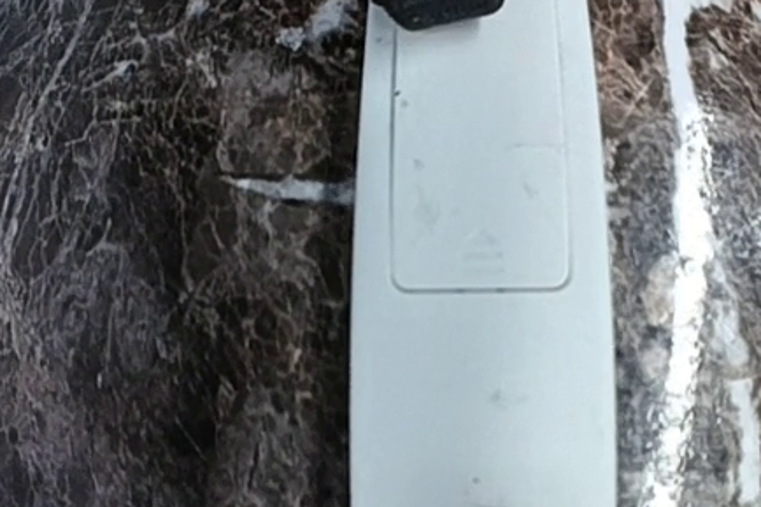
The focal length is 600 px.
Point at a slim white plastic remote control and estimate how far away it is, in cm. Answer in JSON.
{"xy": [481, 314], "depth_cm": 7.8}
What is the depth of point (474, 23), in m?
0.087
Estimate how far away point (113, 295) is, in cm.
10.3
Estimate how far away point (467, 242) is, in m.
0.080
